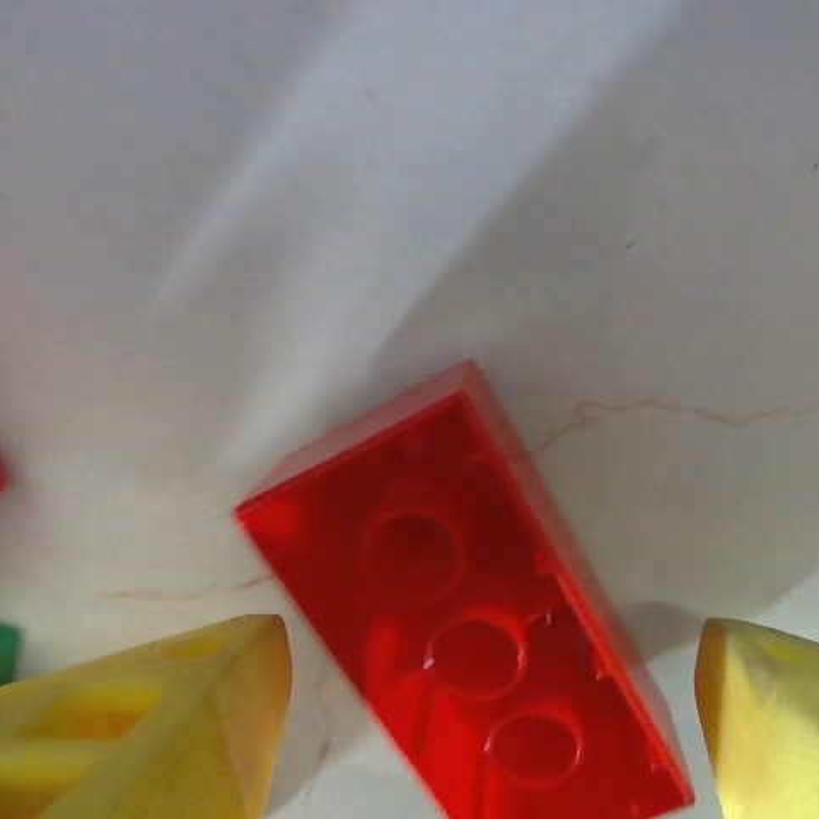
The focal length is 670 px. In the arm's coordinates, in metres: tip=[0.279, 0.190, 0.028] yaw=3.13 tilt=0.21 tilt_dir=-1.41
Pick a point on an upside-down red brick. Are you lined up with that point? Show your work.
Upside-down red brick: pixel (473, 632)
Going straight down, the gripper lands at: (496, 649)
Gap right in the picture ≈ -0.003 m
Gap up in the picture ≈ 0.006 m
Picture right, in the arm's axes = (cos(yaw), sin(yaw)) = (cos(3.13), sin(3.13)) = (-1.000, 0.012)
Picture up, in the arm's axes = (-sin(yaw), cos(yaw)) = (-0.012, -1.000)
Move = gap right · picture right + gap up · picture up = -0.003 · (-1.000, 0.012) + 0.006 · (-0.012, -1.000) = (0.003, -0.006) m
Goal = tip + move = (0.279, 0.190) + (0.003, -0.006) = (0.282, 0.184) m
Distance to move = √(0.003² + (-0.006)²) = 0.007 m
Lined up (within 0.02 m)? 0.007 < 0.02, so yes
